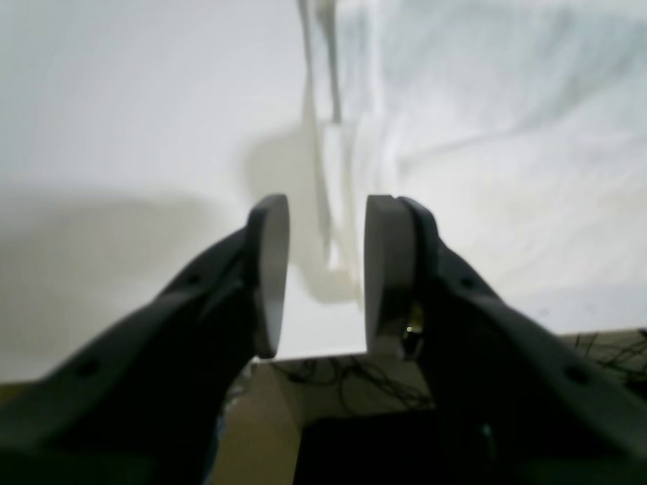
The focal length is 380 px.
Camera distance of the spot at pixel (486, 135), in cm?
16.3cm

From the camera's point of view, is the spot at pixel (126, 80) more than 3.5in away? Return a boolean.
true

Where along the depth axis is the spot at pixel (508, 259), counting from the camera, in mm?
174mm

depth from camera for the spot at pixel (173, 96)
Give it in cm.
17.9cm

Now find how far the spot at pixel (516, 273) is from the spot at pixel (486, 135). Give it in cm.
6.5cm

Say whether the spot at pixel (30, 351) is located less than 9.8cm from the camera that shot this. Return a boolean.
false

